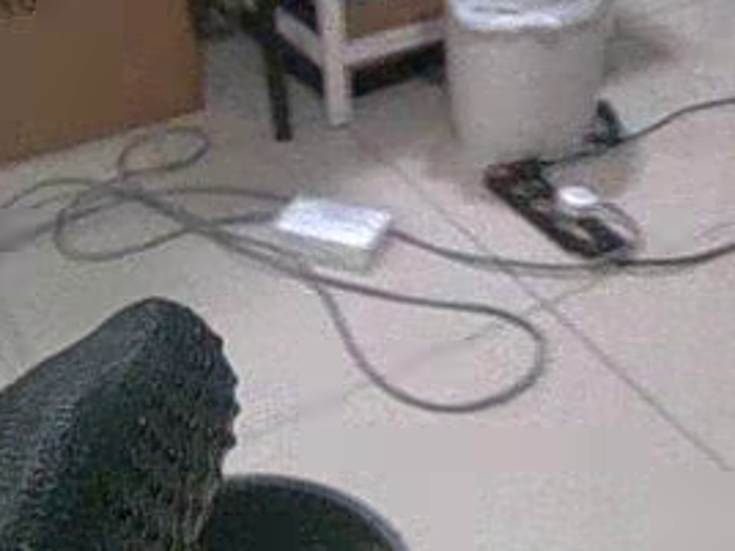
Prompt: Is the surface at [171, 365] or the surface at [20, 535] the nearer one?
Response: the surface at [20, 535]

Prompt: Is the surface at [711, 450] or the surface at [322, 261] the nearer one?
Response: the surface at [711, 450]

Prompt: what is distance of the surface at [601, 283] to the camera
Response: approximately 1.33 m

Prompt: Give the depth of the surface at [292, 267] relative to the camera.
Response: approximately 1.39 m

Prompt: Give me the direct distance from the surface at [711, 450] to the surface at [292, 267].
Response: approximately 0.55 m

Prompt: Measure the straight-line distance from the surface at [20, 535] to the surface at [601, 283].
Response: approximately 1.30 m

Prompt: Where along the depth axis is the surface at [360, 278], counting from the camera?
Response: approximately 1.36 m

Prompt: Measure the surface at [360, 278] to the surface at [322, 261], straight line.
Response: approximately 0.06 m

